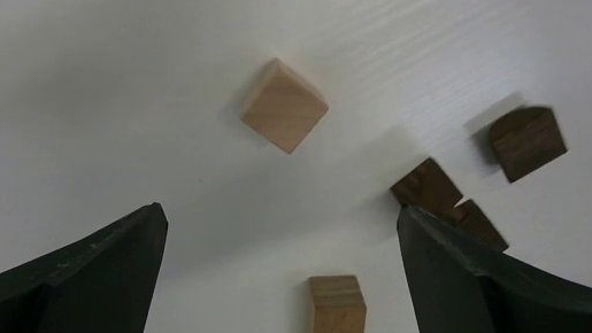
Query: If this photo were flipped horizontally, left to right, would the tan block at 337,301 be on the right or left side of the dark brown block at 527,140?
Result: right
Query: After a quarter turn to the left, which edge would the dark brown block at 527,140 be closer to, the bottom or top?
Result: top
